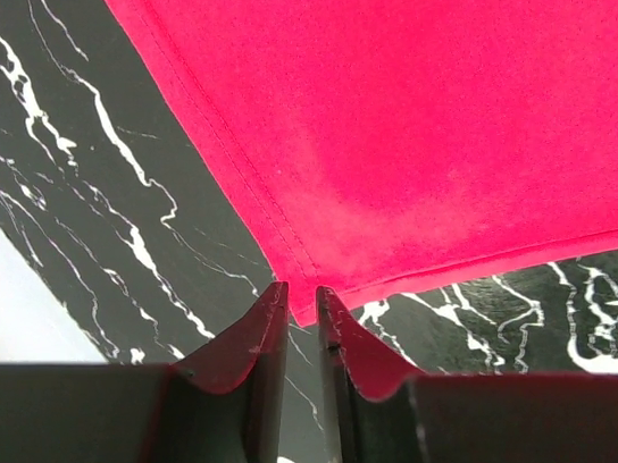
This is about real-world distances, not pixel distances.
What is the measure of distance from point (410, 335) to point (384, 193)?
7.6 centimetres

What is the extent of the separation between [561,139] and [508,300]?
0.070m

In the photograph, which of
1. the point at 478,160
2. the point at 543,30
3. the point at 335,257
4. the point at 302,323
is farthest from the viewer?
the point at 302,323

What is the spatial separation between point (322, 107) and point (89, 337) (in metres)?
0.261

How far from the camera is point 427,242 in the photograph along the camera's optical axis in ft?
0.596

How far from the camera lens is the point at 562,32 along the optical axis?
13.2 centimetres

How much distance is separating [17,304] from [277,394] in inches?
12.41

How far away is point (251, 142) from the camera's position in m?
0.189

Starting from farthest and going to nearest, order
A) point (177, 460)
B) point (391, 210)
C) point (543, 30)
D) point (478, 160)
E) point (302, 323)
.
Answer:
point (302, 323), point (391, 210), point (478, 160), point (543, 30), point (177, 460)

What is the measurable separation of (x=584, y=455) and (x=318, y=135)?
156 millimetres

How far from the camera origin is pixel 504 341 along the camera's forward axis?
19.4cm

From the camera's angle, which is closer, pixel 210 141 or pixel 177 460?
pixel 177 460

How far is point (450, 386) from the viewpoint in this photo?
0.033 metres

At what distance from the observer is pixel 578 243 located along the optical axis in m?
0.159

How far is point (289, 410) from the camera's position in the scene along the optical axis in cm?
27.8

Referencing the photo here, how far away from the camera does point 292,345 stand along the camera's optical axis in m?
0.247

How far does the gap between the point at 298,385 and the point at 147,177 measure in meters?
0.146

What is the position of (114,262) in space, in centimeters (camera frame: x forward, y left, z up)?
(27.0, 12.0, -1.9)

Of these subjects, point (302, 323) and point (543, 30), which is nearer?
point (543, 30)

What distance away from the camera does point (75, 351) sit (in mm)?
341

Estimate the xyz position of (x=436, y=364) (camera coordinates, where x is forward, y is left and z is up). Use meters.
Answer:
(0.215, -0.062, -0.065)

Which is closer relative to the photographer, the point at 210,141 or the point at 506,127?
the point at 506,127

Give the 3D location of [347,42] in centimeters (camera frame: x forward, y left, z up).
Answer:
(15.6, -1.3, 6.6)
